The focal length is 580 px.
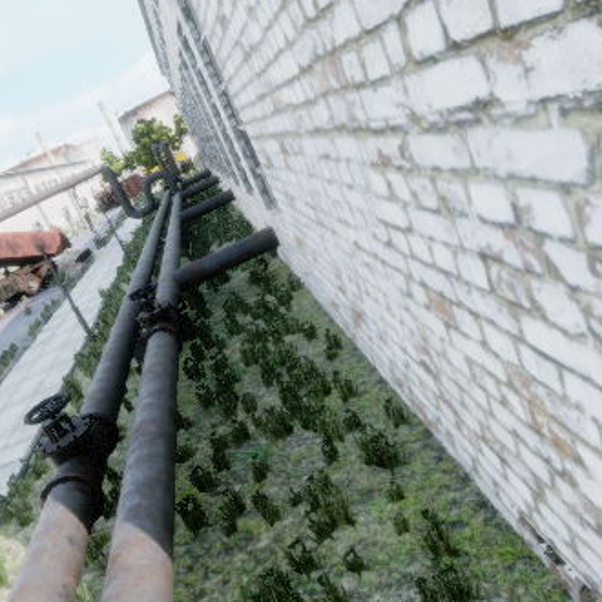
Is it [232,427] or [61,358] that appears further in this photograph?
[61,358]

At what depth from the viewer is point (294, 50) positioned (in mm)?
5126

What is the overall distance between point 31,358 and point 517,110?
19372mm

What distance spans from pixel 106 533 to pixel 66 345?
487 inches

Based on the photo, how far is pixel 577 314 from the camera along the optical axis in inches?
103

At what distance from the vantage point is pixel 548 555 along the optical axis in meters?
4.42

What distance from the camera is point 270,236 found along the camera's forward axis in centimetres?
1538

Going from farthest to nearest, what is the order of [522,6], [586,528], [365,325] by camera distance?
[365,325] → [586,528] → [522,6]

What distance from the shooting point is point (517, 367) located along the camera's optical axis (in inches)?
139

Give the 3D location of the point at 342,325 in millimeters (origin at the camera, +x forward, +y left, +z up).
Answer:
(10599, -677, -455)

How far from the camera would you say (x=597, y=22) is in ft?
5.89

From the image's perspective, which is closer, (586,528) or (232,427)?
(586,528)

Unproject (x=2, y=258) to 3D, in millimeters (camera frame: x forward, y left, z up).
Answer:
(32059, 17322, 2482)

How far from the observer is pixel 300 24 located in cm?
462

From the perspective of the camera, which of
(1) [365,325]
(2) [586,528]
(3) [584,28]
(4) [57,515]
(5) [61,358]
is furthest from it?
(5) [61,358]

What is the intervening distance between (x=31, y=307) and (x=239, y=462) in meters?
25.6

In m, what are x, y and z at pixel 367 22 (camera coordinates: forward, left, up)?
(3.36, -0.34, 1.53)

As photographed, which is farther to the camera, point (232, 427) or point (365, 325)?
point (232, 427)

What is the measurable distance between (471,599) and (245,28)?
6.20m

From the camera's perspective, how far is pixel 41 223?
7280 centimetres

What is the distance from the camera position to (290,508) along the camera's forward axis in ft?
21.8

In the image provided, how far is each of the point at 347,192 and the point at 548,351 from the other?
9.73 feet

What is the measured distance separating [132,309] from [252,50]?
26.6ft
